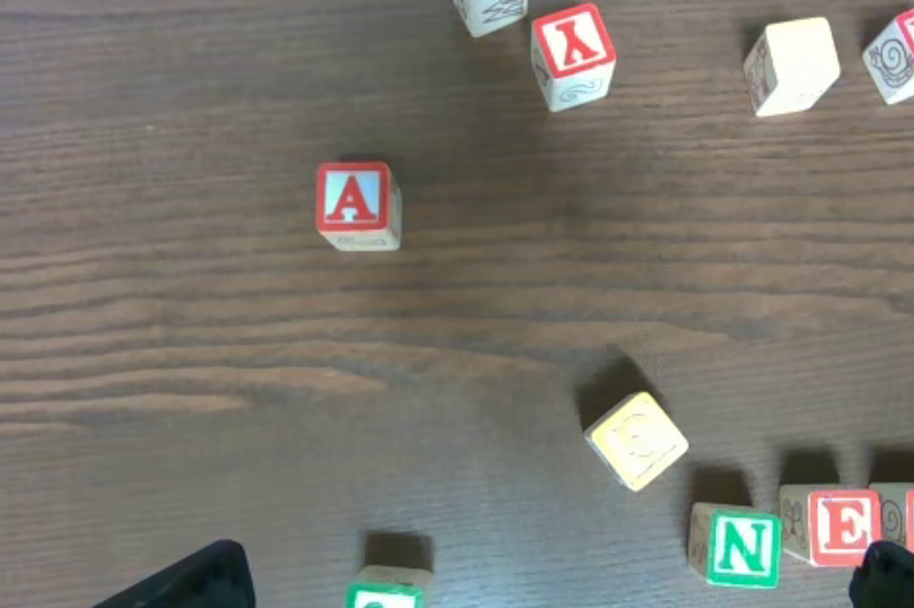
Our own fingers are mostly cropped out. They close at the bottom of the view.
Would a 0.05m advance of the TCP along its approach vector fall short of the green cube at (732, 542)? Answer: Yes
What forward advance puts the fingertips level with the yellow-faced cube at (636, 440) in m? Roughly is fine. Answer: 0.15m
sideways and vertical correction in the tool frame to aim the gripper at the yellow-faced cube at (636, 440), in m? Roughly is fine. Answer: Right by 0.04m, then down by 0.07m
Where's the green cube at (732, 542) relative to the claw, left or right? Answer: Right
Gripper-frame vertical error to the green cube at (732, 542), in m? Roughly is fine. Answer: Down by 0.11m
